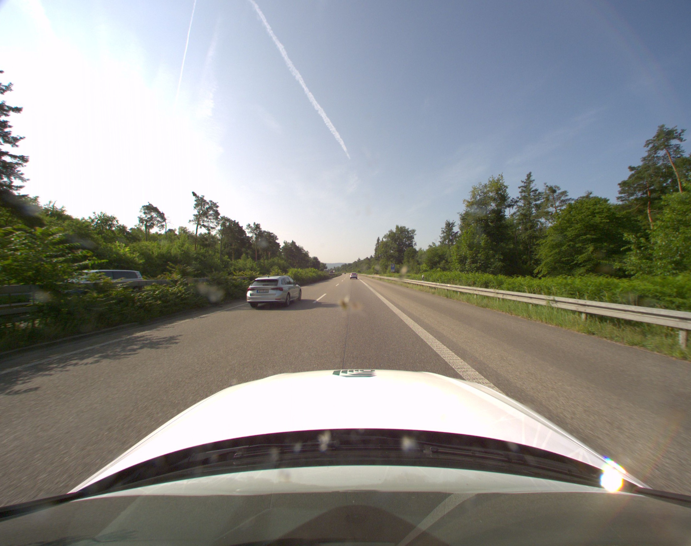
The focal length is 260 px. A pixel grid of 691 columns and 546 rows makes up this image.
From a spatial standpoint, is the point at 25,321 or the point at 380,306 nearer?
the point at 25,321

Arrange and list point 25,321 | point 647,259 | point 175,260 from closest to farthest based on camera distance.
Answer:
1. point 25,321
2. point 647,259
3. point 175,260

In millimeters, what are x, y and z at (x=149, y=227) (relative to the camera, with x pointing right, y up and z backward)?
(-52589, 11433, -67764)

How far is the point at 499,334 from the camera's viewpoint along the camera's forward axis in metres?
6.17

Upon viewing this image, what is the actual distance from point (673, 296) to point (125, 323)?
13990 mm

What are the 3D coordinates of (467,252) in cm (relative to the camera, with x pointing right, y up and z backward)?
(1013, 166, -2241)

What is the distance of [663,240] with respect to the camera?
8.92 metres

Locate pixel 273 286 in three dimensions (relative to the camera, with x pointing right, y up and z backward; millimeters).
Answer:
(-3099, -614, -10459)

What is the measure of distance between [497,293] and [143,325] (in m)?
12.8

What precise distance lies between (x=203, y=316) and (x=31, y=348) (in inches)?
178

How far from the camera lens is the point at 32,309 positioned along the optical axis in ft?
18.8

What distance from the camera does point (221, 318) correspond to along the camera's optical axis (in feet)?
29.7

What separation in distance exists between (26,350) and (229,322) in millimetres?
4078

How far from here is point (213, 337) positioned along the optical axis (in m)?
6.36

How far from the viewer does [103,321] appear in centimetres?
727

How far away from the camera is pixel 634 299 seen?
21.0 ft

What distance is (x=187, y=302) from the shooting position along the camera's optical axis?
10678 millimetres

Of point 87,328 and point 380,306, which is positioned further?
point 380,306

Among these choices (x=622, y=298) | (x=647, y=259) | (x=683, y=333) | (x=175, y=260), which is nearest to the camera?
(x=683, y=333)

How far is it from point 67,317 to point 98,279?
155 cm

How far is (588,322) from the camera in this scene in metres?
6.41

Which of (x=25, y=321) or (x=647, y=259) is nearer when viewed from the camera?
(x=25, y=321)

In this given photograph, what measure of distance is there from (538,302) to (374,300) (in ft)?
25.0
